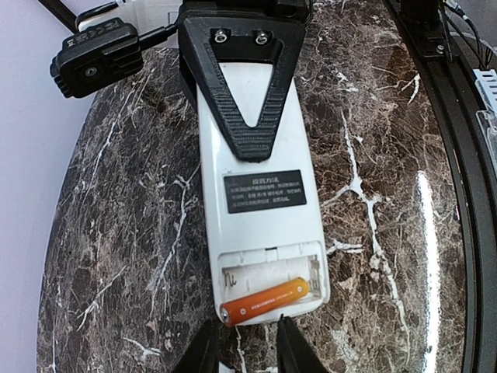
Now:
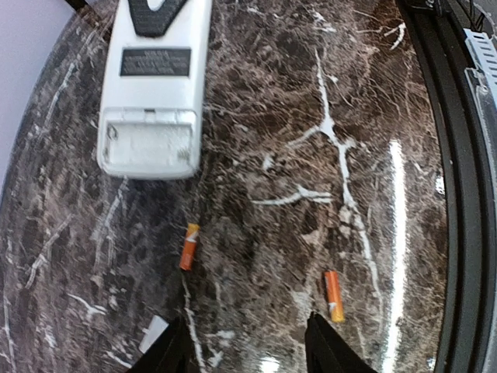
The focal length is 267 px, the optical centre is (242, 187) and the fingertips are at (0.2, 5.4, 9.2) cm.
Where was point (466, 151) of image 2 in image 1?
[480, 193]
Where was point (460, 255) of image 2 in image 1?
[477, 288]
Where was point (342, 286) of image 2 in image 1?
[374, 323]
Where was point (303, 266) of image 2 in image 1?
[340, 308]
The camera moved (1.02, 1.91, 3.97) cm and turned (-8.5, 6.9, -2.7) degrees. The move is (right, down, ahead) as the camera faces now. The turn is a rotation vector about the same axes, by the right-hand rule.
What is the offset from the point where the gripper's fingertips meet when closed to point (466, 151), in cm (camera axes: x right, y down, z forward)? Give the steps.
Same point in image 1: (480, 193)
Lens distortion: too large to triangulate
Estimated depth ≈ 19.2 cm
Right of the camera ≈ 21.6 cm
Down from the camera ≈ -3.4 cm
Offset = (right, down, depth) − fingertips = (21.6, -3.4, 19.2) − (0.2, 5.4, 9.2) = (21.4, -8.8, 10.0) cm
Would the fingertips close on that exact spot? no
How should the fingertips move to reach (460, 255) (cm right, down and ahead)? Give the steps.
Same point in image 1: (477, 288)
Lens distortion: too large to triangulate
Estimated depth ≈ 17.5 cm
Right of the camera ≈ 19.2 cm
Down from the camera ≈ 6.0 cm
Offset = (right, down, depth) − fingertips = (19.2, 6.0, 17.5) − (0.2, 5.4, 9.2) = (19.0, 0.6, 8.3) cm
Would the fingertips close on that exact spot? no
